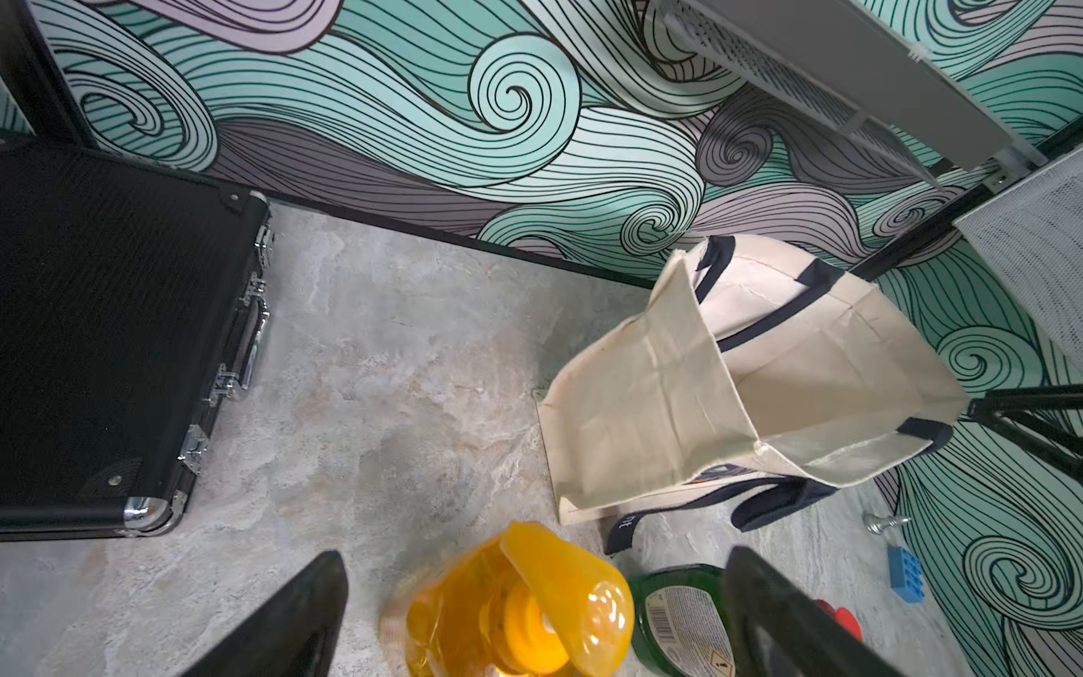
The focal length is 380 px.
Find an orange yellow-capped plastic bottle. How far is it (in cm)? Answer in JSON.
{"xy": [505, 624], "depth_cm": 15.3}
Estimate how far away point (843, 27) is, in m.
0.27
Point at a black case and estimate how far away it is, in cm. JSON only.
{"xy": [137, 247], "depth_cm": 31.4}
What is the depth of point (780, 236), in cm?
68.7
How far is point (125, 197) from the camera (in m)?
0.33
